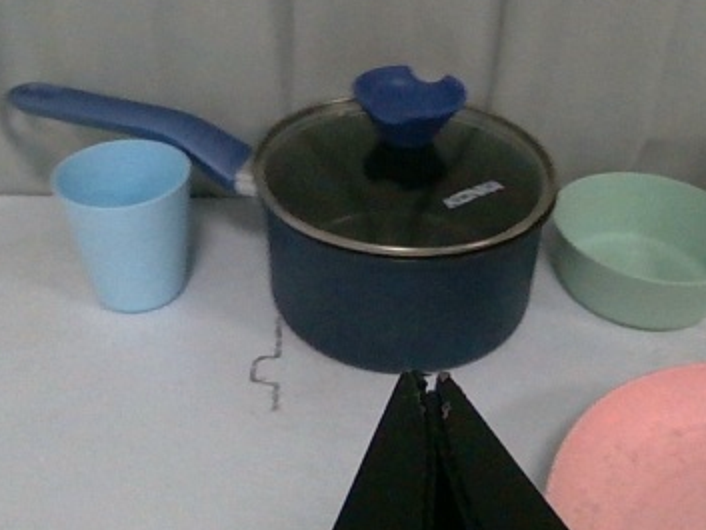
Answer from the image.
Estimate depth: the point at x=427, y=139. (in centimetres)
42.5
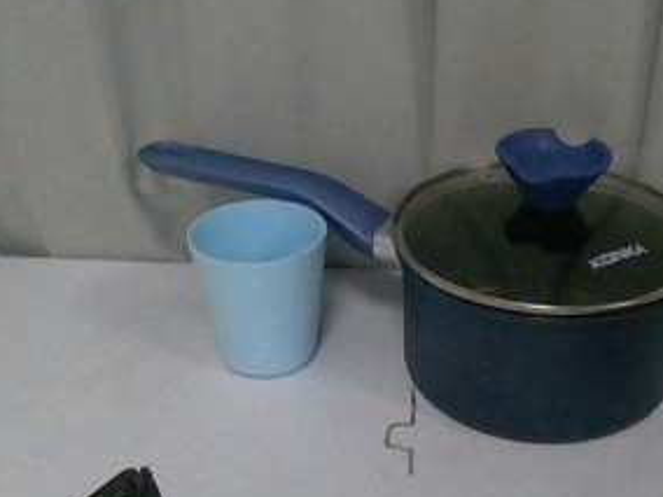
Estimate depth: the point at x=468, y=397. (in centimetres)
48.6
